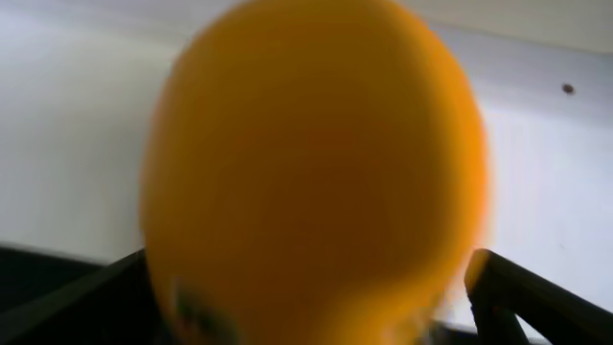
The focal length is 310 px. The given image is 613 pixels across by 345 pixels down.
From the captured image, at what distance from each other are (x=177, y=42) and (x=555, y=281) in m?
0.258

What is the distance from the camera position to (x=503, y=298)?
0.079 m

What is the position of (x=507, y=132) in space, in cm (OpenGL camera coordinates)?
(12.9, 2.5, -19.1)

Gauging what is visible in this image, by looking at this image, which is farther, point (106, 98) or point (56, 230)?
point (106, 98)

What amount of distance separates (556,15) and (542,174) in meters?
0.105

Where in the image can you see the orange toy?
(316, 164)

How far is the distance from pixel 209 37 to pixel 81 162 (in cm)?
10.2

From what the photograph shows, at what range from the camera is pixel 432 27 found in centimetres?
21.6

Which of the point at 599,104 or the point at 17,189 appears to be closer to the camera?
the point at 17,189

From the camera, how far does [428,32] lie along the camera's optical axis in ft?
0.701

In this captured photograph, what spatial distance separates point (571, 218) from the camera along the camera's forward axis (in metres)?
0.174

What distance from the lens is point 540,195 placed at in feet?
0.583

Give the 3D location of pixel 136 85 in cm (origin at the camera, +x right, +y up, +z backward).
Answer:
(-9.9, 5.3, -18.8)

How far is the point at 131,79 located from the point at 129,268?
14.7 centimetres

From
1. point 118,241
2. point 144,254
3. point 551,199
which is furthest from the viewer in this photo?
point 551,199

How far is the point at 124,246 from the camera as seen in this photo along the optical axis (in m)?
0.155

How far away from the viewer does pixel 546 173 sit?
18.3cm

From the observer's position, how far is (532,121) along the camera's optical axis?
0.195 meters
